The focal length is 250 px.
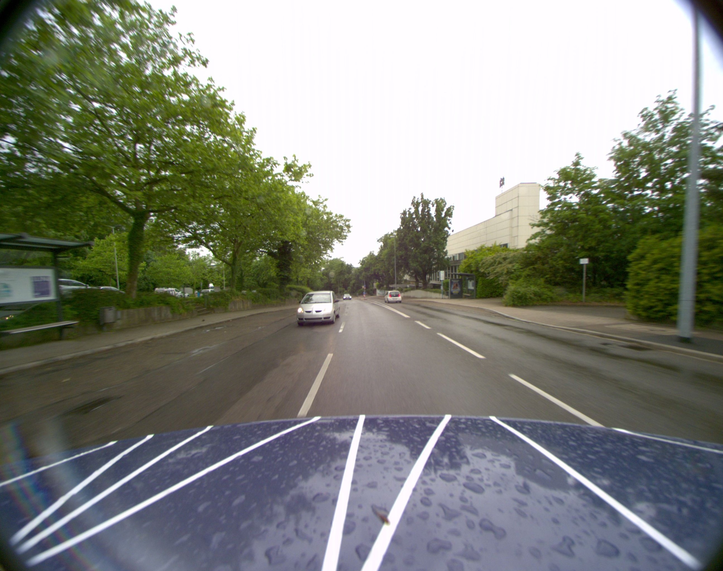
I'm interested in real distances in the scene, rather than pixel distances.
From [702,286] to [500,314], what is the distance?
6.97m

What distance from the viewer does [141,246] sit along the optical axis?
1098 centimetres

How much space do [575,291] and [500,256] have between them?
18.0ft

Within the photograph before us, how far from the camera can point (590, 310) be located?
13.3 meters

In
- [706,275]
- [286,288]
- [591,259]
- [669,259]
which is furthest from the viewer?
[286,288]

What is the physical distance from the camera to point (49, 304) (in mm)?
7390

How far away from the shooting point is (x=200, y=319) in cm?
1379

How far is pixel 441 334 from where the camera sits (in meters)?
8.62

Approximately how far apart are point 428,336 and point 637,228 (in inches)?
594

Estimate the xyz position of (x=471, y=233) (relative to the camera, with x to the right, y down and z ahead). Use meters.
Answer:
(19.70, -9.90, 46.14)

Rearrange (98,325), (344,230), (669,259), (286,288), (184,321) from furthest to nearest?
(286,288) → (344,230) → (184,321) → (98,325) → (669,259)

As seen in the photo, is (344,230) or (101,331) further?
(344,230)

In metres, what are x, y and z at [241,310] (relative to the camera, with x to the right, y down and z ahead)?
(-9.26, 1.66, 19.29)

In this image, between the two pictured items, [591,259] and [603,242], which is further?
[591,259]

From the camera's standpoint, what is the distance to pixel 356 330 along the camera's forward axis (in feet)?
33.2

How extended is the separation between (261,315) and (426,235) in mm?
26578

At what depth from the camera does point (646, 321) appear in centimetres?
877

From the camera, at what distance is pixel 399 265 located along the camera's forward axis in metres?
46.3

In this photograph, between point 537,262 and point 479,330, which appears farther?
point 537,262

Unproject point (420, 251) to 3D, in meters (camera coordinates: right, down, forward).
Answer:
(8.16, -5.31, 36.09)

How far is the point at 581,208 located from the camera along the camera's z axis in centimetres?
1854

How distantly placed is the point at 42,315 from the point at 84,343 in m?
1.60

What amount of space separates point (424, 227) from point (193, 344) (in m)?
34.3
